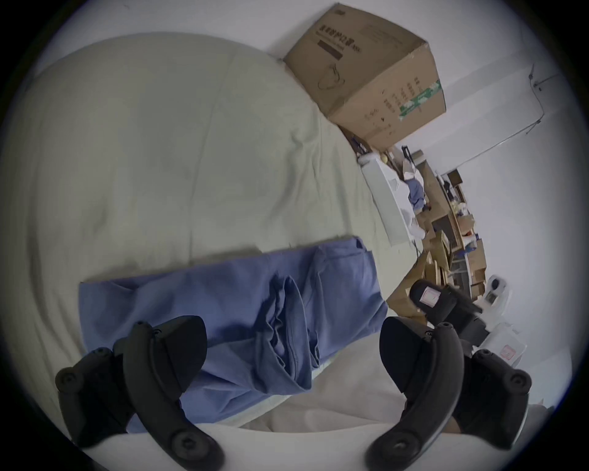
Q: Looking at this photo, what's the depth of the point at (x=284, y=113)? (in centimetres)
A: Depth: 36.8 centimetres.
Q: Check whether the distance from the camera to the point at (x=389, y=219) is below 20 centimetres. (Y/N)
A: N
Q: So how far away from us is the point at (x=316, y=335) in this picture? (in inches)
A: 7.7 inches from the camera.
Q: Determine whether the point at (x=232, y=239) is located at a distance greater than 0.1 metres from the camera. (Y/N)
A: Y
